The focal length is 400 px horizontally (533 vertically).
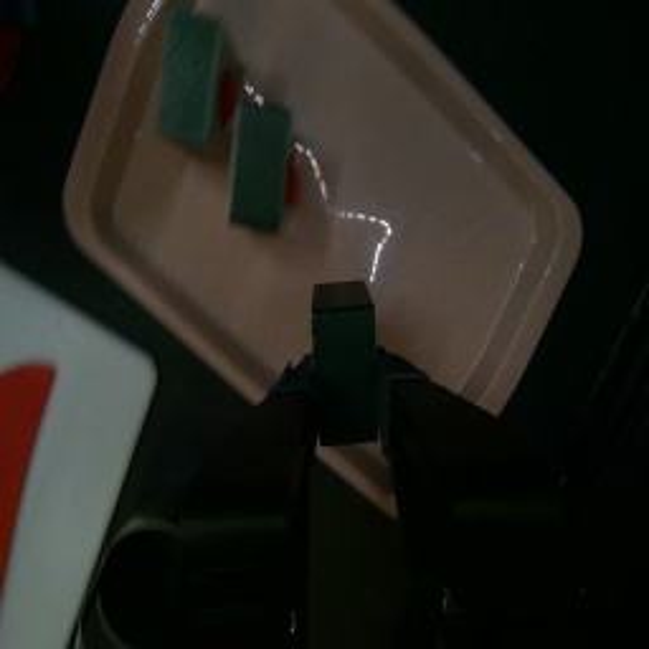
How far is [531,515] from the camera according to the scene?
7.1 cm

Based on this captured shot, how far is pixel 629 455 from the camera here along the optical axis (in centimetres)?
20.9

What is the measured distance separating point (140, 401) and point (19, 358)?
0.065 metres

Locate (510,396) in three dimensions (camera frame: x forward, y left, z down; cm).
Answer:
(20.6, -9.6, 2.8)

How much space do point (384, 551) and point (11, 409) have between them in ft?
0.680

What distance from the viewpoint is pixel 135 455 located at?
0.211m

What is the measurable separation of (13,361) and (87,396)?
0.040 metres

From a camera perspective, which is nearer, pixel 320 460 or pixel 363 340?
pixel 363 340

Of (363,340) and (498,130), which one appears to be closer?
(363,340)

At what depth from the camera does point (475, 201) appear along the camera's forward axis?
193mm

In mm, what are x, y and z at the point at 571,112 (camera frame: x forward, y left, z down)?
(190, -118, -77)

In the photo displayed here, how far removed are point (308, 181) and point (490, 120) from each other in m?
0.089

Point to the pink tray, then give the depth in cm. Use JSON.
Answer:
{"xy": [482, 191], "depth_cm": 19.2}

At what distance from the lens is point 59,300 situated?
200mm

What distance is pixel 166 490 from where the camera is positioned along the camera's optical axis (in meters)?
0.213

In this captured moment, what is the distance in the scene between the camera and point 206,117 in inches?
6.38

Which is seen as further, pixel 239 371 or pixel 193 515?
pixel 239 371

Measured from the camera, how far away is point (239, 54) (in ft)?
0.606
